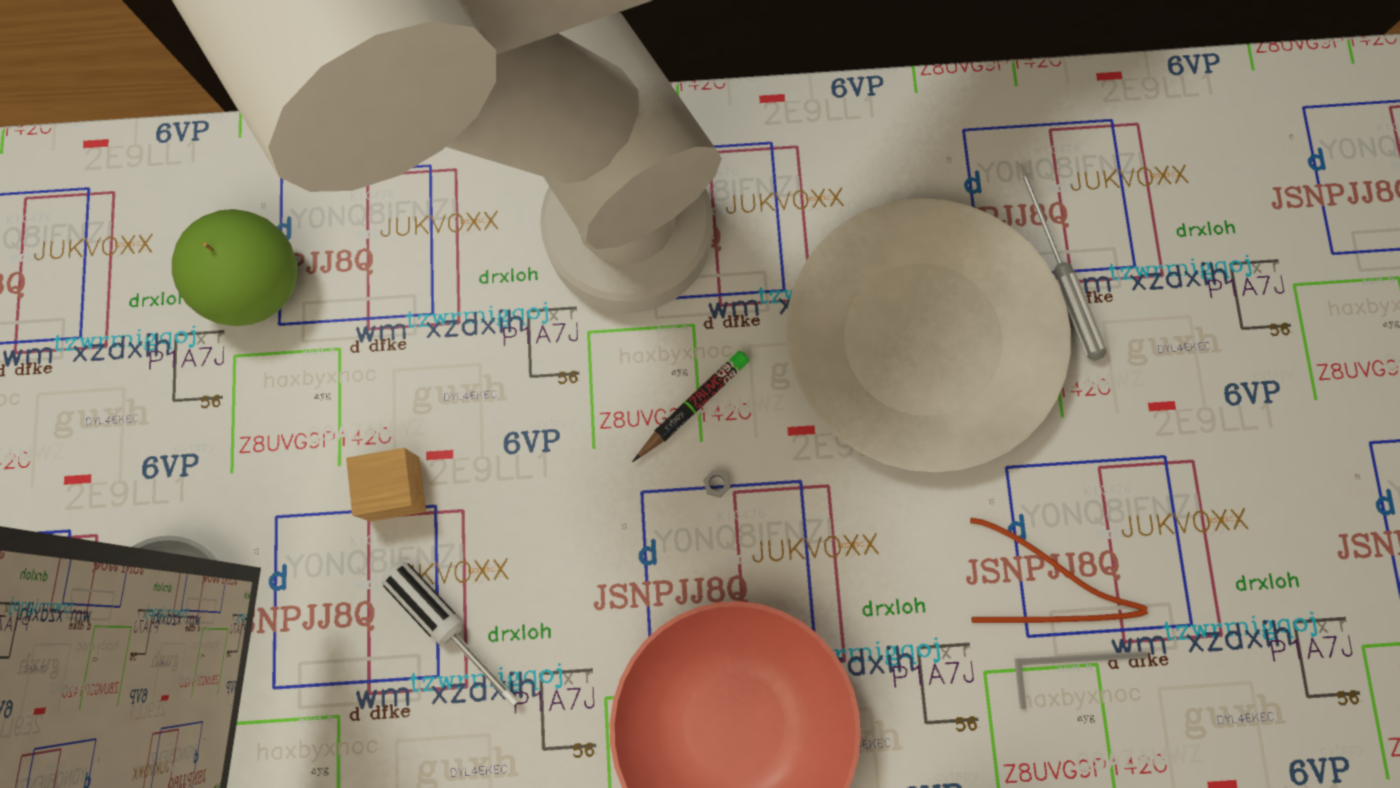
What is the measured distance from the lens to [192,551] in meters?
0.72

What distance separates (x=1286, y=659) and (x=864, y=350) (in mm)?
336

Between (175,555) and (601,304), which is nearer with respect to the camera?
(175,555)

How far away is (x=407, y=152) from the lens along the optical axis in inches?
16.89

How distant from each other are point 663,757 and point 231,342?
1.337 feet

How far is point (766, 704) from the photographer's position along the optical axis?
0.71 m

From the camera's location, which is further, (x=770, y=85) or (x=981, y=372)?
(x=770, y=85)

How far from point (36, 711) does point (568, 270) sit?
406 millimetres

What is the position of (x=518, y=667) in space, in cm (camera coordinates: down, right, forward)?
(17.8, -11.8, 72.3)

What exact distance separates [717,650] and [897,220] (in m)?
0.32

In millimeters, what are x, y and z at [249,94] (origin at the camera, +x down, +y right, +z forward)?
(-101, -151, 374)

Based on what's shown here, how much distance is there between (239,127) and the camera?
0.81m

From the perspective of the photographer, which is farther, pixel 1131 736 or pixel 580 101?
pixel 1131 736

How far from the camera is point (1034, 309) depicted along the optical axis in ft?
2.48

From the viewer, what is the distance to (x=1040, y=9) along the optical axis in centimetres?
132.5

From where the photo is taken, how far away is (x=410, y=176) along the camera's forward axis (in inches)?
31.41

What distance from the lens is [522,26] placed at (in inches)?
17.28

